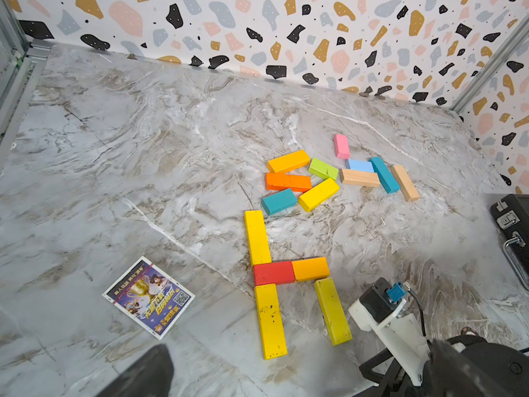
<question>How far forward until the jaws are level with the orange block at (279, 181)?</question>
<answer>39.3 cm</answer>
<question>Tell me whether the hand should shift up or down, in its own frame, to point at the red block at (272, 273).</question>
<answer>down</answer>
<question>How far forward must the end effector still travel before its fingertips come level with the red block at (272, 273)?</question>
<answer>24.4 cm</answer>
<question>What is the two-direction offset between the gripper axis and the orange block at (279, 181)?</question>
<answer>left by 3.7 cm / down by 9.1 cm</answer>
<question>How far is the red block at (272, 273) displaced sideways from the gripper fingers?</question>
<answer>left by 4.1 cm</answer>
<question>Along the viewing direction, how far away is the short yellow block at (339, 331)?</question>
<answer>37.7 cm</answer>
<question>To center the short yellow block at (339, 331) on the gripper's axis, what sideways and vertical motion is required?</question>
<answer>right by 5.7 cm / down by 23.1 cm</answer>
